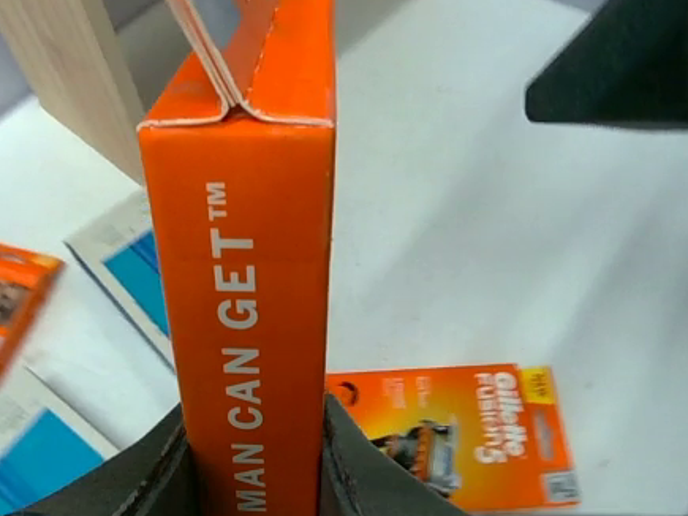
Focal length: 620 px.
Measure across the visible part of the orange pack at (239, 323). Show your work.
Real span ≈ 2.4 cm
Endpoints: (170, 323), (325, 323)
Apparent span = 325 − 170 = 155 px
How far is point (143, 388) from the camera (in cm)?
47.8
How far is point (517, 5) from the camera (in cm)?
65.6
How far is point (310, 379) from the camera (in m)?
0.102
